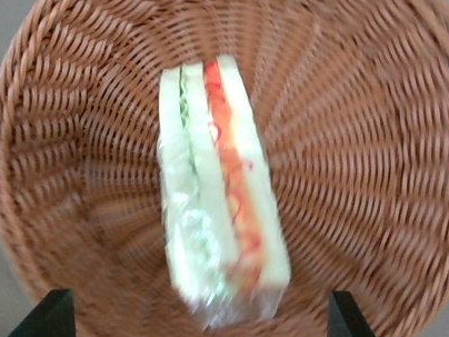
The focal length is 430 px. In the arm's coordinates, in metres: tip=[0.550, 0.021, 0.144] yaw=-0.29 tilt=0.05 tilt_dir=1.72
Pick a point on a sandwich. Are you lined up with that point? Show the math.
Sandwich: pixel (217, 192)
Going straight down, the gripper lands at: (214, 246)
Gap right in the image ≈ 0.002 m
Gap up in the image ≈ 0.026 m
Image right, in the arm's axes = (cos(yaw), sin(yaw)) = (cos(-0.29), sin(-0.29)) = (0.958, -0.286)
Image up, in the arm's axes = (-sin(yaw), cos(yaw)) = (0.286, 0.958)
Move = gap right × image right + gap up × image up = 0.002 × (0.958, -0.286) + 0.026 × (0.286, 0.958) = (0.009, 0.024) m
New position = tip + move = (0.550, 0.021) + (0.009, 0.024) = (0.559, 0.045) m
Length of the move = √(0.009² + 0.024²) = 0.026 m
Lined up (within 0.02 m)? 0.026 ≥ 0.02, so no
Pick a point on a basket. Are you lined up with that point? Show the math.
Basket: pixel (378, 130)
Going straight down, the gripper lands at: (214, 246)
Gap right in the image ≈ 0.106 m
Gap up in the image ≈ 0.055 m
Image right, in the arm's axes = (cos(yaw), sin(yaw)) = (cos(-0.29), sin(-0.29)) = (0.958, -0.286)
Image up, in the arm's axes = (-sin(yaw), cos(yaw)) = (0.286, 0.958)
Move = gap right × image right + gap up × image up = 0.106 × (0.958, -0.286) + 0.055 × (0.286, 0.958) = (0.117, 0.022) m
New position = tip + move = (0.550, 0.021) + (0.117, 0.022) = (0.667, 0.043) m
Length of the move = √(0.117² + 0.022²) = 0.119 m
Lined up (within 0.02 m)? 0.119 ≥ 0.02, so no
